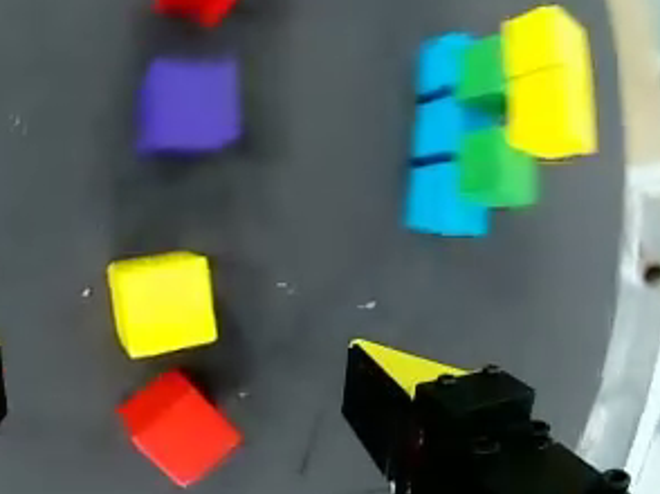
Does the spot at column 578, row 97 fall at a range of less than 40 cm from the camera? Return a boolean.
True
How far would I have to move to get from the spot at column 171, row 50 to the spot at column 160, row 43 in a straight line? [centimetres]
The distance is about 0.5 cm.
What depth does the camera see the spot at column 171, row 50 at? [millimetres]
The camera is 170 mm from the spot at column 171, row 50.
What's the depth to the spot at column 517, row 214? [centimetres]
28.3 cm or so.
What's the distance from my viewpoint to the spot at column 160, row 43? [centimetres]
Roughly 16.7 cm from the viewpoint.
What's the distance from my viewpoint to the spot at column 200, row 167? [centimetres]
17.9 cm from the camera.
